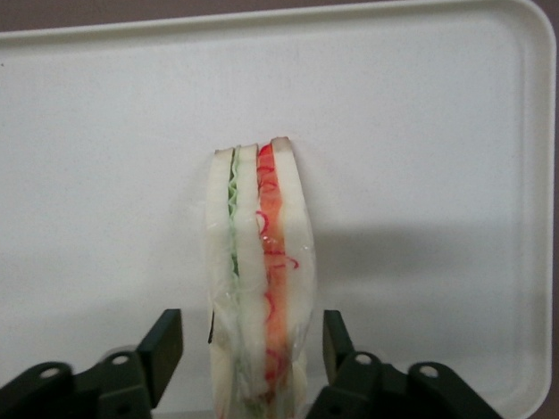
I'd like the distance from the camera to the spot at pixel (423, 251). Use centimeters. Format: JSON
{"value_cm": 22.0}
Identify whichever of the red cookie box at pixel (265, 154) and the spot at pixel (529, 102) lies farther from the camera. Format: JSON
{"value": null}
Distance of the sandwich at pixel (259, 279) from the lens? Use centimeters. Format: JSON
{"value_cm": 15.2}
